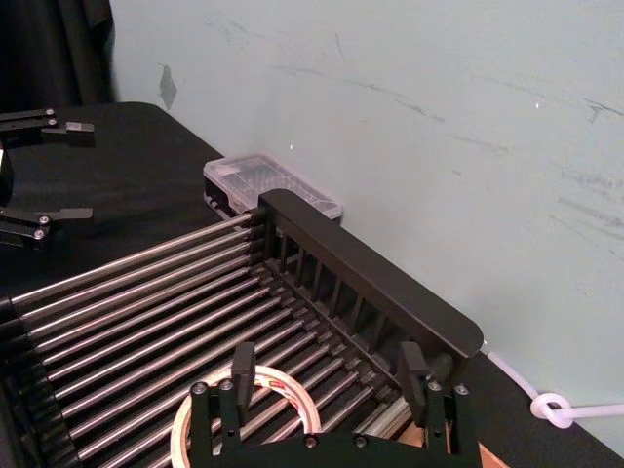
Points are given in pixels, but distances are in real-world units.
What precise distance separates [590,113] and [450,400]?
0.632 ft

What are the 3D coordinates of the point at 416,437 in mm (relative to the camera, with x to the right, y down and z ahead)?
(64, 125, 240)

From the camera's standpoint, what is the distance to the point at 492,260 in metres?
0.308

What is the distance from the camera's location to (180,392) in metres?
0.268

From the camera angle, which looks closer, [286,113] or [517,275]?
[517,275]

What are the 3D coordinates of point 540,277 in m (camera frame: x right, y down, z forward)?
(0.168, 0.028, 0.282)

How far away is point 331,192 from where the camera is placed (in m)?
0.436

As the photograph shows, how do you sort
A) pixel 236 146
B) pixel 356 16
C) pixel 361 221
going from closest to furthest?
pixel 356 16 → pixel 361 221 → pixel 236 146

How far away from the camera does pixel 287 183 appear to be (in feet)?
1.469

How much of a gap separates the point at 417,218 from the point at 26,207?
1.418 feet

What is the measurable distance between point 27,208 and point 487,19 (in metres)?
0.492

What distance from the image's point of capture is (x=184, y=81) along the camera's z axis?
0.623 m

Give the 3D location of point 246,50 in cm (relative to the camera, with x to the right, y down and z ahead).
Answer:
(-8.4, -23.4, 47.2)

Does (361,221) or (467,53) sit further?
(361,221)

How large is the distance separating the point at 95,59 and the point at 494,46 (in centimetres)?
82.5

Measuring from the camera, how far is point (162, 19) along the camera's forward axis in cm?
61.6

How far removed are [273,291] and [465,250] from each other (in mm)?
174

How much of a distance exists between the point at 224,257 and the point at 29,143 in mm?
169

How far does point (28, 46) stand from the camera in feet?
2.420

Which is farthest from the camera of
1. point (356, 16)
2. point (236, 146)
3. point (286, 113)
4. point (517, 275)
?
point (236, 146)

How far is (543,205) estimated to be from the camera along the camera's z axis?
0.865 ft

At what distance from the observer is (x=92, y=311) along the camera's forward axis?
0.277 metres
